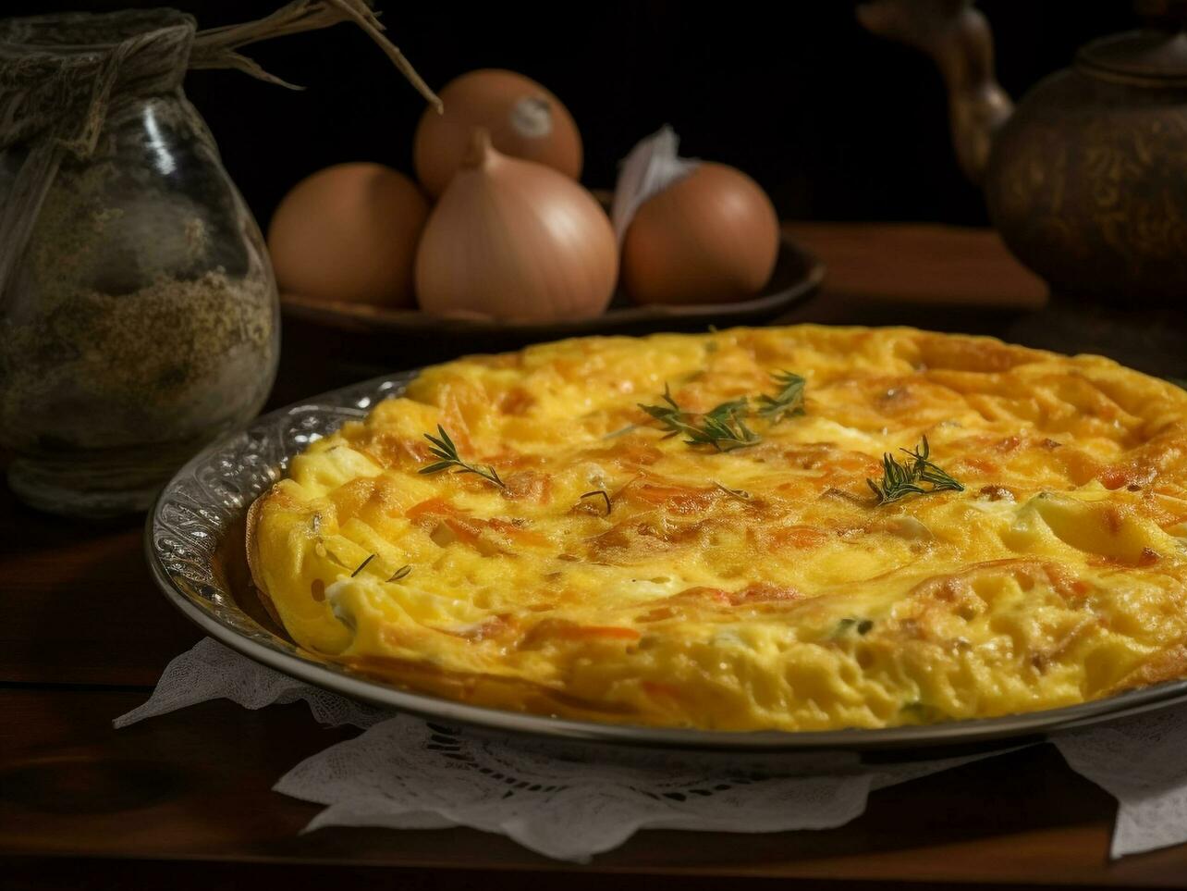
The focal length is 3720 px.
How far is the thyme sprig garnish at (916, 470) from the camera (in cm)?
106.0
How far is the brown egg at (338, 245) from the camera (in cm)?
126.4
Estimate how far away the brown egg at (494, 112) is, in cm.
130.8
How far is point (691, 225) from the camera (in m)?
1.28
